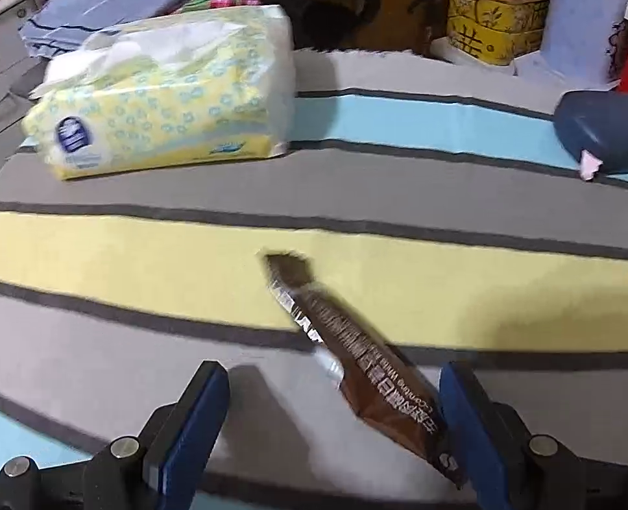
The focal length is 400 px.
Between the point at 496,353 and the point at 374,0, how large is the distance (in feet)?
2.349

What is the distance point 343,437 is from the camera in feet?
0.357

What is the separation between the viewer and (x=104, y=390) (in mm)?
120

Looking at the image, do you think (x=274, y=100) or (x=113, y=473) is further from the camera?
(x=274, y=100)

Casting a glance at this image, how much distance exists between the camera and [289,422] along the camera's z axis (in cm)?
11.3

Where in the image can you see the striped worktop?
(96,237)

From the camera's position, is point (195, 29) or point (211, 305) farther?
point (195, 29)

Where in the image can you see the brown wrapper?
(362, 366)

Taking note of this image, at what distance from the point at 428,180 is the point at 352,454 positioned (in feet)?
0.390

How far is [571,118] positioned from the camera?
6.55 inches

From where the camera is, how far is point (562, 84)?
2.097 ft

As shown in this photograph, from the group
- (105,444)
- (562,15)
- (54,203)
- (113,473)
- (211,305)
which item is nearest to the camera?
(113,473)

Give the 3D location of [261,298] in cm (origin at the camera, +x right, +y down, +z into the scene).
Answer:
(-1.9, 1.5, 14.0)

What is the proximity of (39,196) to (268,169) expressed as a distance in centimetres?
13.7

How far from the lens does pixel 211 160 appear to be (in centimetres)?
18.3

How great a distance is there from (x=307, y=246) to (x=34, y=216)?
153mm

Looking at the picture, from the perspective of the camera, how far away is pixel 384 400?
0.107m

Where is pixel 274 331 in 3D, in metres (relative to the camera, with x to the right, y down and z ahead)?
(-0.013, 0.026, 0.132)

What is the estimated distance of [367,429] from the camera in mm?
110
